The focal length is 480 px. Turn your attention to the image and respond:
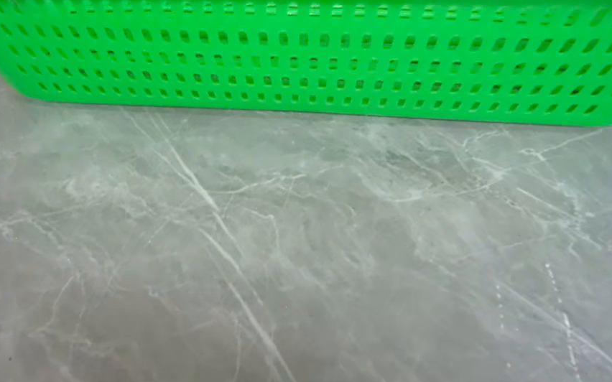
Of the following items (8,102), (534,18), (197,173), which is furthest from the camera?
(8,102)

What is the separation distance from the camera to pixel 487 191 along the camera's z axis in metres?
0.205

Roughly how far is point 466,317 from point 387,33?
0.094m

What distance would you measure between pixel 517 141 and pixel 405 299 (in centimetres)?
8.9

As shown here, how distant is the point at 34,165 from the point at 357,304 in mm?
151

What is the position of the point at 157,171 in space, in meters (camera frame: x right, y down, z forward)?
(-0.066, -0.009, 0.207)

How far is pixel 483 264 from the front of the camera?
0.615 ft

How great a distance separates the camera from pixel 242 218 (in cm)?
19.5

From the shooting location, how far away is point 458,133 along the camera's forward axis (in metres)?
0.221

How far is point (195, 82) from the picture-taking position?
7.70 inches

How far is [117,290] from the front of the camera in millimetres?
177

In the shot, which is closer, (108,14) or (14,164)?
(108,14)

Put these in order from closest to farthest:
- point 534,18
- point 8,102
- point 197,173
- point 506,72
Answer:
point 534,18, point 506,72, point 197,173, point 8,102

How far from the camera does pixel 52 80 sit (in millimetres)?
201

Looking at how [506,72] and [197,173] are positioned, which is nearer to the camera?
[506,72]

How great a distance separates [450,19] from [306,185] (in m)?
0.083

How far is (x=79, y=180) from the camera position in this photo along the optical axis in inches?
7.96

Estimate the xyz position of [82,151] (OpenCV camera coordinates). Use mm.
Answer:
(-104, -17, 211)

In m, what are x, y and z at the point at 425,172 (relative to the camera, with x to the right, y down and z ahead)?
(0.048, -0.008, 0.209)

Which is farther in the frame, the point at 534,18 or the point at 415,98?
the point at 415,98

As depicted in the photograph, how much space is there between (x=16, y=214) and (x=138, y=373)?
3.43 inches

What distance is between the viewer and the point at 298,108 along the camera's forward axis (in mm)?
212

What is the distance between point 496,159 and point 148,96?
0.153 meters
